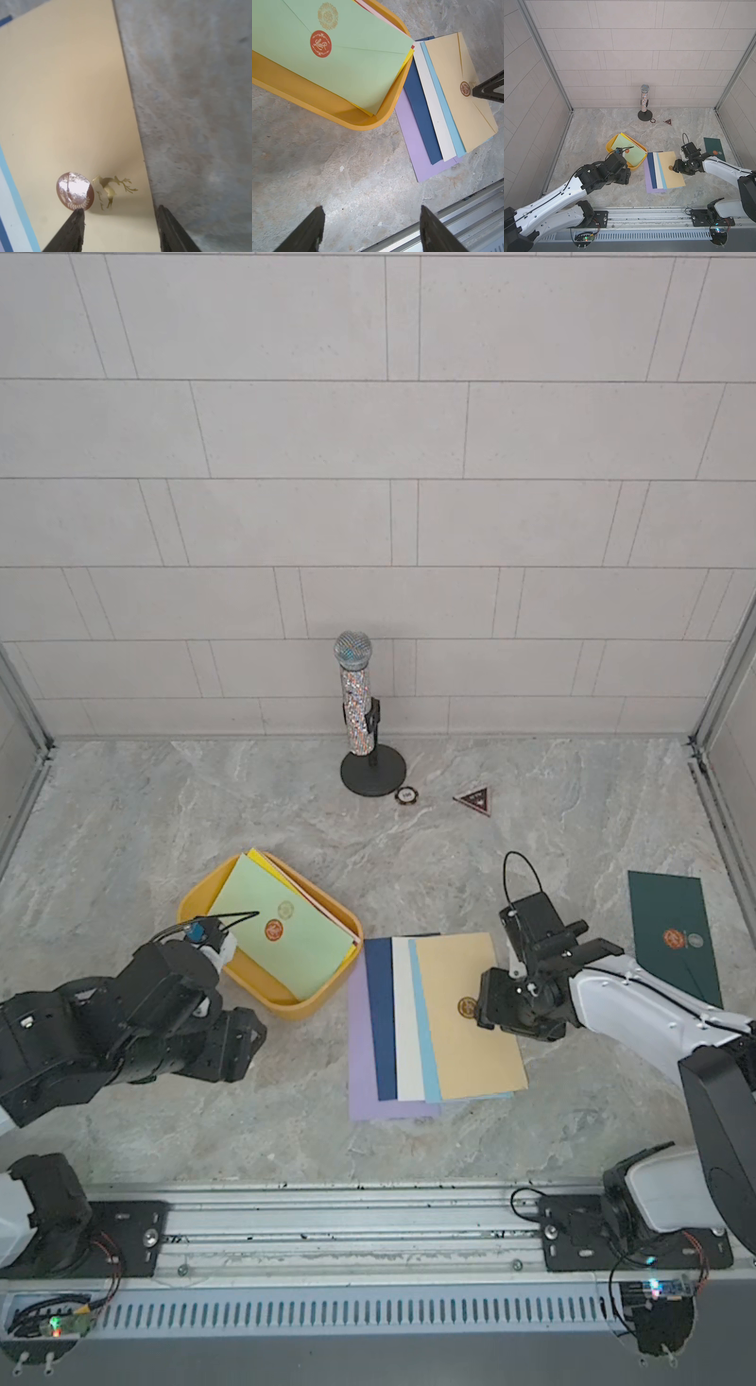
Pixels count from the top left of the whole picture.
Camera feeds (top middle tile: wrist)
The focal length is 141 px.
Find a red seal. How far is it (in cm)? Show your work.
Pixel: (321, 43)
Endpoints: (310, 44), (331, 44)
Size in the image = 331 - 310 = 21 px
True size ~ 2.9 cm
Distance from the camera = focal length * true size / size in the image = 141 * 2.9 / 21 = 19.5 cm
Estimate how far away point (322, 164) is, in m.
0.221
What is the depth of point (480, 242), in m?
0.280
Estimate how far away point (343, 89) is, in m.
0.225
